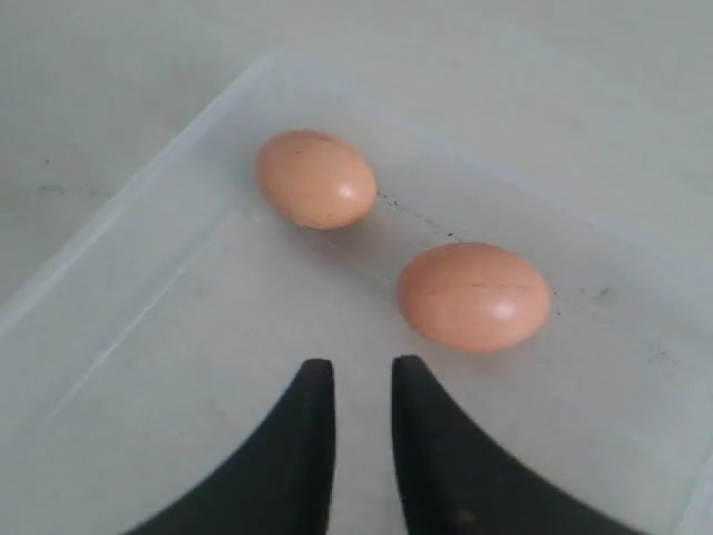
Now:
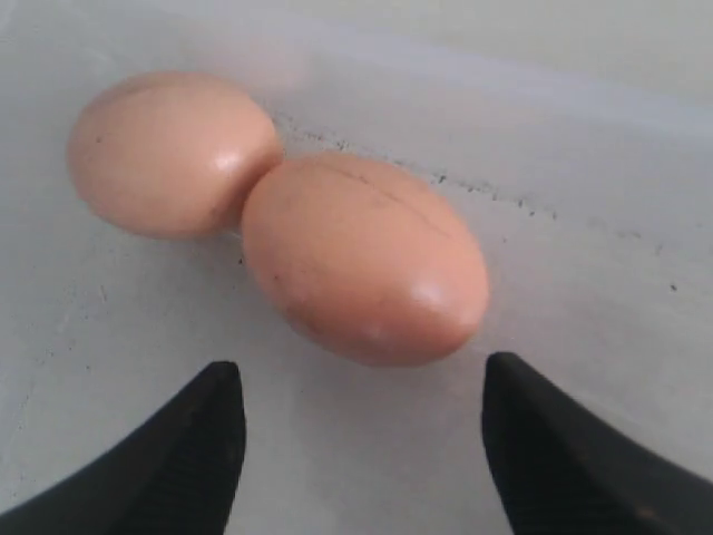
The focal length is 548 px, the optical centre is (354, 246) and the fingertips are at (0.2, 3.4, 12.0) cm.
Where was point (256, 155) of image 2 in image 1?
[368, 202]
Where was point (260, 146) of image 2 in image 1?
[370, 197]
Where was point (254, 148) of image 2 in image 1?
[368, 197]
